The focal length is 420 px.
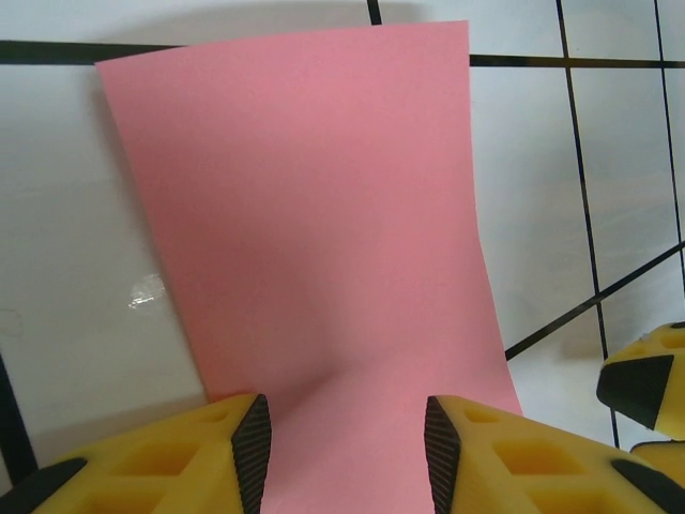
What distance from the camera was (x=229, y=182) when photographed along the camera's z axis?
0.303ft

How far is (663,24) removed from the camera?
22.5 cm

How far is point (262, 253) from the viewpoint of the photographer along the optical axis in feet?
0.317

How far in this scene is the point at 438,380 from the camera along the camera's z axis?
128 mm

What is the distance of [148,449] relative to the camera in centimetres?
6.9

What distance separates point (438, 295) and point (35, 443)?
0.333 feet

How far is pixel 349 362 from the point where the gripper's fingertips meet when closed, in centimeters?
1.8

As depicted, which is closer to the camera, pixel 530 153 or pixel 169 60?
pixel 169 60

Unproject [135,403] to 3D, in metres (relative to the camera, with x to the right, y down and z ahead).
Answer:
(-0.040, 0.028, 0.082)

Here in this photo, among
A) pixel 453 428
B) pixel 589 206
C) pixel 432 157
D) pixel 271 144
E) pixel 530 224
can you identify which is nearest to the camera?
pixel 453 428

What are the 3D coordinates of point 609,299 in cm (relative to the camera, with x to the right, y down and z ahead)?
(12.2, 1.8, 19.0)

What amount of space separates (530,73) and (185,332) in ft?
0.492

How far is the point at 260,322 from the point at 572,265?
13.6 cm

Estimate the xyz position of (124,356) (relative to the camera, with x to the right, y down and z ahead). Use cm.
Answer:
(-4.1, 1.8, 8.1)

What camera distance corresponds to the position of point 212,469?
0.061 m

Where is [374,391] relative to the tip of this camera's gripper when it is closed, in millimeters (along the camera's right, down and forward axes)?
(8, 2, 21)

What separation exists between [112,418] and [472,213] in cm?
11.3

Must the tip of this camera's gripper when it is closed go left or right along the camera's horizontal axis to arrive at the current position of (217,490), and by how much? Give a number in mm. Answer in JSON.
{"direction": "left", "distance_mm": 19}

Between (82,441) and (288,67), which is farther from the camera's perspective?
(288,67)

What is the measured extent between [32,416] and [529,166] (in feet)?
0.526

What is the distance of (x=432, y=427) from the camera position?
0.086 metres

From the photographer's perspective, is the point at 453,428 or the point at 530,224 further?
the point at 530,224

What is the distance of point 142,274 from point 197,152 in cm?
2.8

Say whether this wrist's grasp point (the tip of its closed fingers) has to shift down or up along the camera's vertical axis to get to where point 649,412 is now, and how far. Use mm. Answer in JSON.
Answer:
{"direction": "down", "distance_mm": 19}

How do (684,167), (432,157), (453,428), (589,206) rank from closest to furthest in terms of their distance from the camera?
(453,428) → (432,157) → (589,206) → (684,167)

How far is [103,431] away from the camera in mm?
78

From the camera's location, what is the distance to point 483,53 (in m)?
0.141
